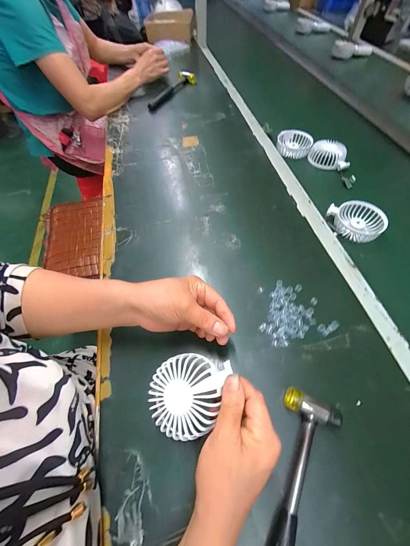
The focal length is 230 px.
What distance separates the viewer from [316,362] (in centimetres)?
32.1

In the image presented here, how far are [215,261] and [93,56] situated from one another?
1.275m

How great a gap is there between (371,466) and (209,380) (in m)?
0.210

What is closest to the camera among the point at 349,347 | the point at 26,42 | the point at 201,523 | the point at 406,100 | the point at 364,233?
the point at 201,523

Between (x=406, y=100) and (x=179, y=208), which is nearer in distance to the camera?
(x=179, y=208)

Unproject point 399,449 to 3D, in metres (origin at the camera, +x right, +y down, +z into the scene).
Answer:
(0.223, 0.203, 0.267)

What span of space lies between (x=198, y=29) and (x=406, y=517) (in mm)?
1740

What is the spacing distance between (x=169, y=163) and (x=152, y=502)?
617mm

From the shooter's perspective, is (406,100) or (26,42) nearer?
(26,42)

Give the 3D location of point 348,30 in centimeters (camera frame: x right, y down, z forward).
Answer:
(78.0, -132.0, 126.2)

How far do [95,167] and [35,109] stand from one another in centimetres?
23.2

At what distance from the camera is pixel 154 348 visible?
14.32 inches

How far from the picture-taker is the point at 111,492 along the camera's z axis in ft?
0.847

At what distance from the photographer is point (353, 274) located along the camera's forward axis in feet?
1.297

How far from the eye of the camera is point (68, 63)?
633 millimetres

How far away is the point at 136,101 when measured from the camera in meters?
0.757

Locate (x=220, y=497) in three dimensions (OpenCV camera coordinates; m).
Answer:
(0.013, 0.186, 0.195)

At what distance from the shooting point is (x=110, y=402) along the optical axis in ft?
1.009

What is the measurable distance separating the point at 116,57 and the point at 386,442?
147.9 cm

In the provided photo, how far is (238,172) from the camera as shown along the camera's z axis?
55.8 cm

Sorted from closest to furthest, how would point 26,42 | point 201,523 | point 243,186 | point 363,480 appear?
point 201,523, point 363,480, point 243,186, point 26,42

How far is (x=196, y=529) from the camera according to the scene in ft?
0.649

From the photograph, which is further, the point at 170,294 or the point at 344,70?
the point at 344,70
